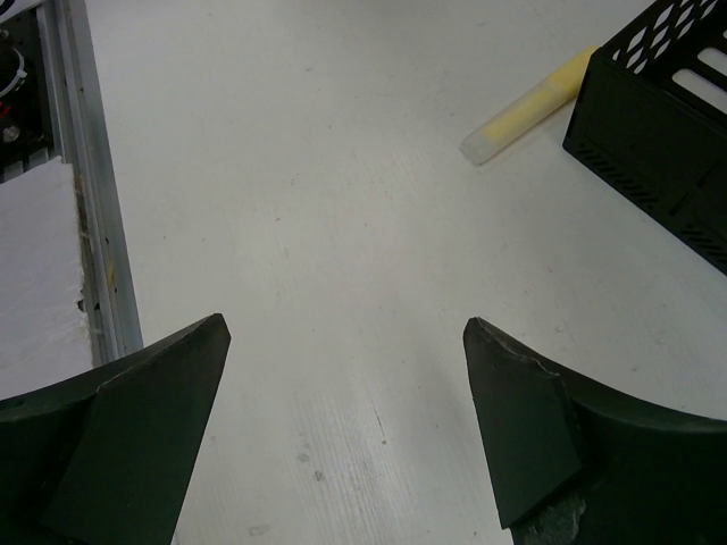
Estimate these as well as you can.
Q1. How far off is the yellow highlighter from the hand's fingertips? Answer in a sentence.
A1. The Euclidean distance from the gripper fingertips to the yellow highlighter is 26.5 centimetres.

